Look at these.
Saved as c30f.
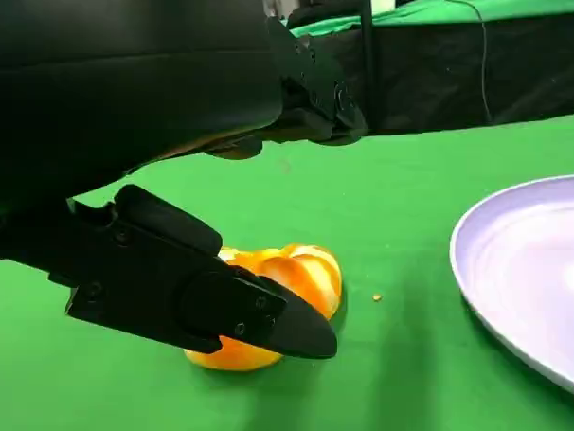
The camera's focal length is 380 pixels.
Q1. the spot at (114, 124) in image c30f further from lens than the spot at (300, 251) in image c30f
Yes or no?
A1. No.

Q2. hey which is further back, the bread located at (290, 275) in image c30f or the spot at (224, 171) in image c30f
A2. Between the bread located at (290, 275) in image c30f and the spot at (224, 171) in image c30f, the more distant from the lens is the spot at (224, 171) in image c30f.

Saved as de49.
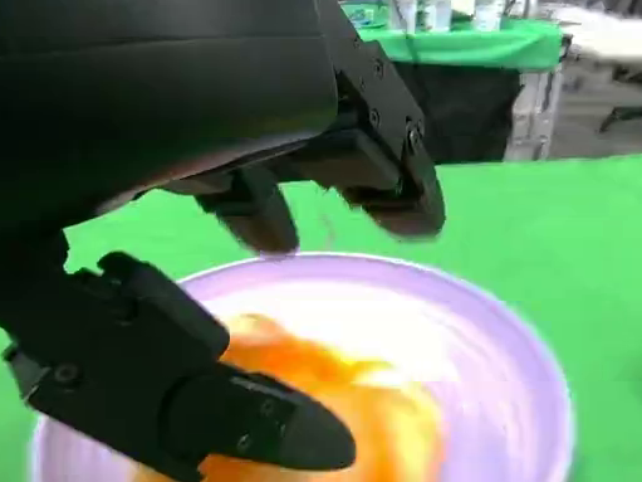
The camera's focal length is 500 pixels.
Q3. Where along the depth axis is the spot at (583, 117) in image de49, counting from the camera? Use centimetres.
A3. Measured from the camera, the spot at (583, 117) in image de49 is 304.8cm away.

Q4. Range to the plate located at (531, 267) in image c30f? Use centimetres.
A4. The z-distance from the camera to the plate located at (531, 267) in image c30f is 22.0cm.

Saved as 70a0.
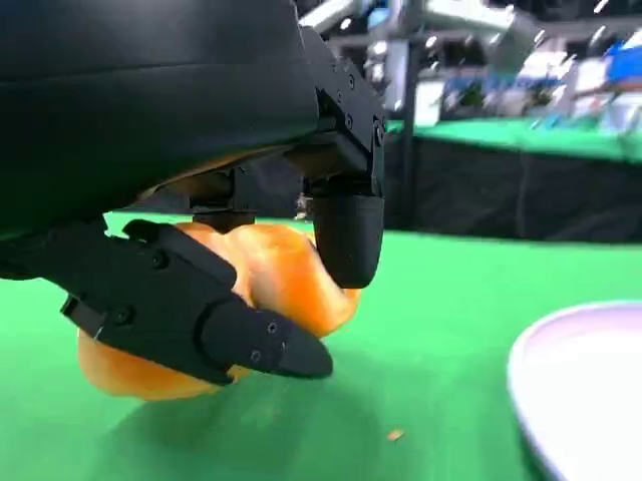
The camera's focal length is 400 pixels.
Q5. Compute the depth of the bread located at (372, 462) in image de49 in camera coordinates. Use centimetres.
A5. The camera is separated from the bread located at (372, 462) in image de49 by 14.7cm.

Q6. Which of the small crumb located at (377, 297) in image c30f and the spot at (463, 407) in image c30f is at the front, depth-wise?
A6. Between the spot at (463, 407) in image c30f and the small crumb located at (377, 297) in image c30f, the nearer to the camera turns out to be the spot at (463, 407) in image c30f.

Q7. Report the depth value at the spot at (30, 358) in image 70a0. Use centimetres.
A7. From the lens, the spot at (30, 358) in image 70a0 is about 22.6cm away.

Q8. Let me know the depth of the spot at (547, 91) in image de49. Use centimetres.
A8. Relative to the camera, the spot at (547, 91) in image de49 sits at a depth of 86.2cm.

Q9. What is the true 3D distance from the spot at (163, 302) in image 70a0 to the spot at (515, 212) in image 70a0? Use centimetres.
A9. From the spot at (163, 302) in image 70a0 to the spot at (515, 212) in image 70a0 it is 79.5cm.

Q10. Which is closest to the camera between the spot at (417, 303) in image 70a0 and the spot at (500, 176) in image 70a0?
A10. Of the spot at (417, 303) in image 70a0 and the spot at (500, 176) in image 70a0, the camera is closer to the spot at (417, 303) in image 70a0.

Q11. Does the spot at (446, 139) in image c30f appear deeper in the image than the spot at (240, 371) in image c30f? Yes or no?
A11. Yes.

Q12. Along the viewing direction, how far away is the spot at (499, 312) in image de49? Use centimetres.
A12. The camera sees the spot at (499, 312) in image de49 at a depth of 22.1cm.

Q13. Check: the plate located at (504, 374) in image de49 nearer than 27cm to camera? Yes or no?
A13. Yes.

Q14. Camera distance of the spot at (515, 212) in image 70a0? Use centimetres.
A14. Relative to the camera, the spot at (515, 212) in image 70a0 sits at a depth of 76.7cm.

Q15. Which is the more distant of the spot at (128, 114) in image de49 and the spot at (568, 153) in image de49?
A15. For the spot at (128, 114) in image de49 versus the spot at (568, 153) in image de49, the deeper object is the spot at (568, 153) in image de49.

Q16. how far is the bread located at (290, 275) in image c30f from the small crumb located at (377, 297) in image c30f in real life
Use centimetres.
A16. The 3D distance between the small crumb located at (377, 297) in image c30f and the bread located at (290, 275) in image c30f comes to 6.7cm.

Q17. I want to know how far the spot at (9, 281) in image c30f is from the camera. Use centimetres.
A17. The spot at (9, 281) in image c30f is at a depth of 36.5cm.

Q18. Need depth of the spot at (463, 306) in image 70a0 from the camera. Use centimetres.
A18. From the lens, the spot at (463, 306) in image 70a0 is about 27.0cm away.

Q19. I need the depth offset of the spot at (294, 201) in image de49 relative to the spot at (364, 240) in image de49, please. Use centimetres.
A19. The distance from the camera to the spot at (294, 201) in image de49 exceeds that to the spot at (364, 240) in image de49 by 6.7cm.

